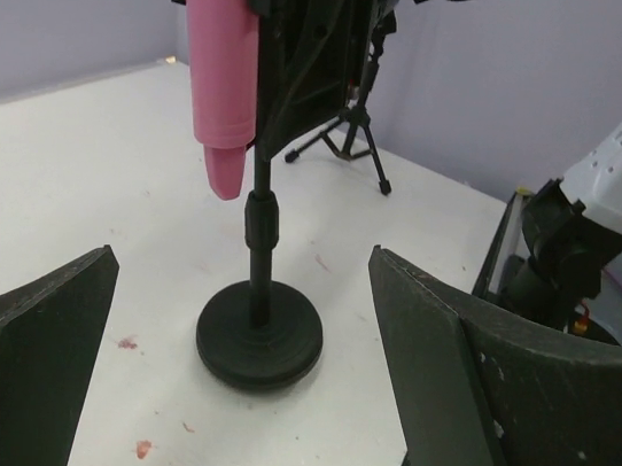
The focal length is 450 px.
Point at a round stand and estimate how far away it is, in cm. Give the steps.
Position in the image: (266, 358)
Edges: (196, 335), (321, 335)
Apparent size = 321 - 196 = 125 px
True size: about 10.7 cm
Depth = focal length * true size / apparent size = 450 * 10.7 / 125 = 38.5 cm
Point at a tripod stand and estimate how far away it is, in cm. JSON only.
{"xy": [356, 115], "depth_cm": 65.8}
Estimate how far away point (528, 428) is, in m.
0.06
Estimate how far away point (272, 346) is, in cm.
37.0
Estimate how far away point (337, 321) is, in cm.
44.7
